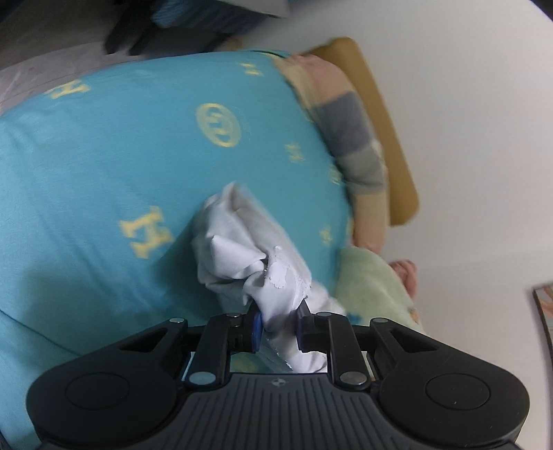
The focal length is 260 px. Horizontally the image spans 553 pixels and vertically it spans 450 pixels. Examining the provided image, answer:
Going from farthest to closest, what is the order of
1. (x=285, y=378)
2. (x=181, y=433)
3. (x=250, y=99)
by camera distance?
(x=250, y=99) → (x=285, y=378) → (x=181, y=433)

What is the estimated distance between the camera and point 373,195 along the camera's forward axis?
719 millimetres

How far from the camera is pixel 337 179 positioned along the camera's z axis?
694 millimetres

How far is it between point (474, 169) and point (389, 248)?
61.3 cm

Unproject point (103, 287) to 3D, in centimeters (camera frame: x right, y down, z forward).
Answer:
(-14.6, 3.8, 17.4)

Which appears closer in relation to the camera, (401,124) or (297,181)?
(297,181)

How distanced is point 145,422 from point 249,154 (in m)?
0.382

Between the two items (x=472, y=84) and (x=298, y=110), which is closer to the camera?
(x=298, y=110)

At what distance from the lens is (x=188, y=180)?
0.894 feet

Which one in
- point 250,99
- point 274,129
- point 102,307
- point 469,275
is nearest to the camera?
point 102,307

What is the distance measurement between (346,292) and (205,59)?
0.524 metres

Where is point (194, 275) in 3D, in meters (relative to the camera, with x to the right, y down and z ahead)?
(-0.087, 0.036, 0.252)

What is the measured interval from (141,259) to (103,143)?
0.118 m

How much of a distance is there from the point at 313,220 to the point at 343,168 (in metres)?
0.266

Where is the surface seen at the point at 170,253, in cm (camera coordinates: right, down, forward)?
(-10.6, 1.3, 23.5)

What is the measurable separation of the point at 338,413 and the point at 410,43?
1175 mm

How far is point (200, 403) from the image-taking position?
0.162 feet

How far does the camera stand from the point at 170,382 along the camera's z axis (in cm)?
5.5

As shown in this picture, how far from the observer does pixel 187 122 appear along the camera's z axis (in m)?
0.283

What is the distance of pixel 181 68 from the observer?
0.289m

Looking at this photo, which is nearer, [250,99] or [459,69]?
[250,99]

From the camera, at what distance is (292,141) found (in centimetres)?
50.4

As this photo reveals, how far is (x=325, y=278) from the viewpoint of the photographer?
1.747ft
